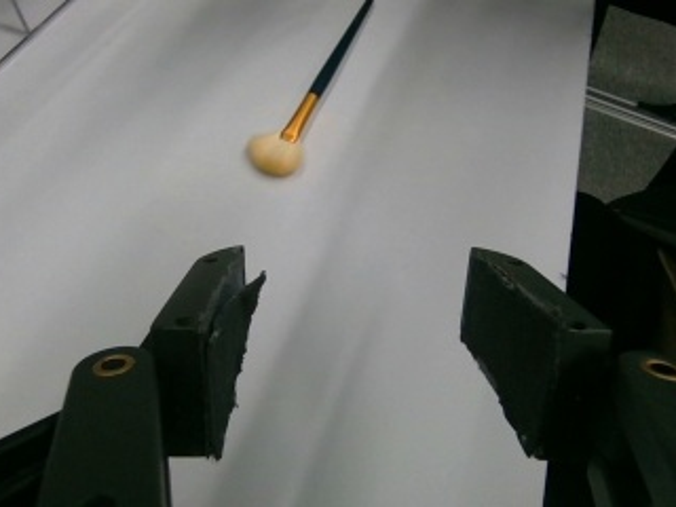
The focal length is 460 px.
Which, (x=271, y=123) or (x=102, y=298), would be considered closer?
(x=102, y=298)

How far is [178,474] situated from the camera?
15.7cm

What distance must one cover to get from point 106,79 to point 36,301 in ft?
0.42

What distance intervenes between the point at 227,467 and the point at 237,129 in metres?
0.16

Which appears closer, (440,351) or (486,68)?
(440,351)

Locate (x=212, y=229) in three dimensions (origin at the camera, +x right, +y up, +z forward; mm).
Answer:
(-57, 11, 206)

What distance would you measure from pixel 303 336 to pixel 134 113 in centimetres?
14.6

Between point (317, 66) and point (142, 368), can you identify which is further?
point (317, 66)

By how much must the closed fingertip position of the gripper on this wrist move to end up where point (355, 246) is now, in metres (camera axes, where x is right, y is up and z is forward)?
(0.004, 0.011, 0.099)

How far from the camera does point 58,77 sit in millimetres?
234

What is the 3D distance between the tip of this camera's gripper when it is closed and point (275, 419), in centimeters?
8.4

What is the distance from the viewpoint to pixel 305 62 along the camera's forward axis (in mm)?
266

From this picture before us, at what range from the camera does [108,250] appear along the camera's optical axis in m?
0.19

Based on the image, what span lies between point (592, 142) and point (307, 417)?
4.084 ft

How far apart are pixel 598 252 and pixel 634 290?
3.5 cm

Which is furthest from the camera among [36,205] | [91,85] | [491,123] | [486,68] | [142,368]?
[486,68]

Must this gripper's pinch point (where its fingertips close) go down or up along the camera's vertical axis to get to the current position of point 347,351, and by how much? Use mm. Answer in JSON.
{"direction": "down", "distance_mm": 33}

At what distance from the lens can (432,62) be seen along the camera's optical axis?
28.2cm

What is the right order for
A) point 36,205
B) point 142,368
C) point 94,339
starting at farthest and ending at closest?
point 36,205, point 94,339, point 142,368

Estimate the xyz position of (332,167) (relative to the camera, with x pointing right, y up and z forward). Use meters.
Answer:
(-0.003, 0.043, 0.232)

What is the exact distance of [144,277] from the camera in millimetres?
190

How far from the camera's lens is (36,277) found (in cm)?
18.3

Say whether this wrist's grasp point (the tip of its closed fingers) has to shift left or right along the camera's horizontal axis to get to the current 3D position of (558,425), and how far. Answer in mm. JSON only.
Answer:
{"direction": "right", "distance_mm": 31}

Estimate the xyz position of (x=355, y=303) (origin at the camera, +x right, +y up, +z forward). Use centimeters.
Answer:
(0.7, -2.1, 19.9)

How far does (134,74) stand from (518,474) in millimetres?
263

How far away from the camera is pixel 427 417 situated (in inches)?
7.12

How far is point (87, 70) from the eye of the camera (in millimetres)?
240
